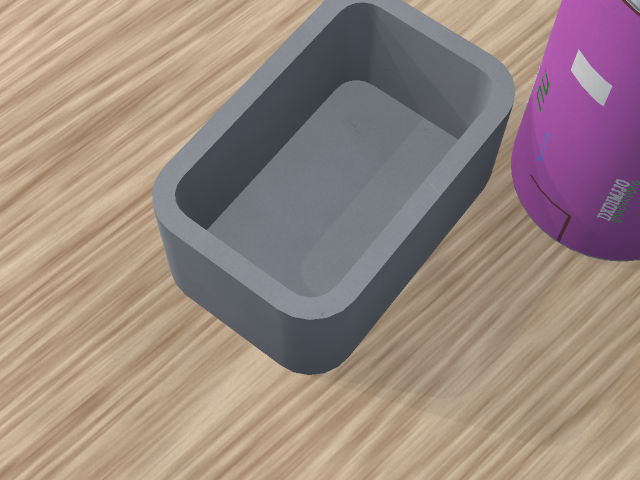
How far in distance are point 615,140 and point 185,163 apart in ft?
0.395

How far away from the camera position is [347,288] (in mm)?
295

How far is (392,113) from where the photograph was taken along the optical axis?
371 millimetres

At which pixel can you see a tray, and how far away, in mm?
(332, 177), 359 mm

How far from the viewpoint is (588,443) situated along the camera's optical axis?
12.74 inches

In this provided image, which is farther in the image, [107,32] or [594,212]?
[107,32]

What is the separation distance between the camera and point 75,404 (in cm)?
32.7

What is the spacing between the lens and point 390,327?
0.339m

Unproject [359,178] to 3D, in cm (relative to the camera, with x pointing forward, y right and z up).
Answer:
(35.9, 1.3, 2.1)

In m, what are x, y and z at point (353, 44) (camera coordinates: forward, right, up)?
(0.357, 0.011, 0.065)

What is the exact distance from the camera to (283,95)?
33.8 cm

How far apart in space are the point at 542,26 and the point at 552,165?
0.296 feet

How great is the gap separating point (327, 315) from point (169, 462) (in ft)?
0.233

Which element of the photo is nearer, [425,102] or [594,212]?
[594,212]

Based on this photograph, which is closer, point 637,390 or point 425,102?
point 637,390

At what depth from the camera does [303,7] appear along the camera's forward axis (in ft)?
1.293

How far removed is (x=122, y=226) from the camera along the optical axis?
35.4 cm

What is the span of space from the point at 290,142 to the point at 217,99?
32mm
